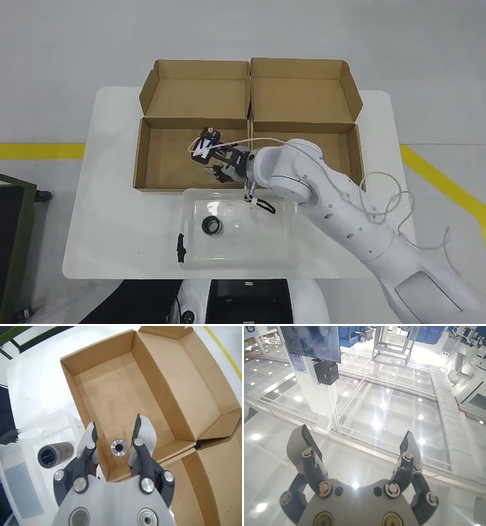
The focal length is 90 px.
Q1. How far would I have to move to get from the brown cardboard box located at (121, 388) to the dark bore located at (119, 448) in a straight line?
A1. Just about 17.0 cm.

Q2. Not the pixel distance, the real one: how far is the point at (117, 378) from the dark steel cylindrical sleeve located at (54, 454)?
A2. approx 25.6 cm

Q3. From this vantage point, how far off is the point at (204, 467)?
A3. Looks like 17.7 cm.

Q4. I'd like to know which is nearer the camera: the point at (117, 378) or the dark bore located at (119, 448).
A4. The dark bore located at (119, 448), by the look of it.

